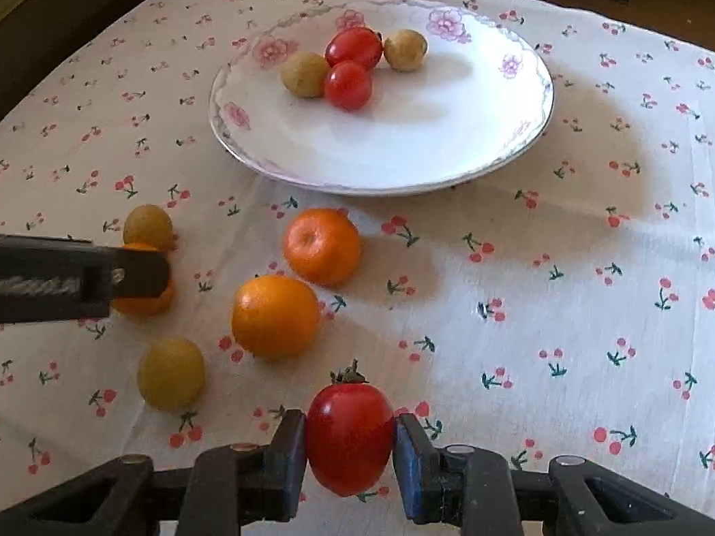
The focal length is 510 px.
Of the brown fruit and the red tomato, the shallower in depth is the red tomato.
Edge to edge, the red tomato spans three centimetres.
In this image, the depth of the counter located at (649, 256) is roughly twenty-two centimetres.
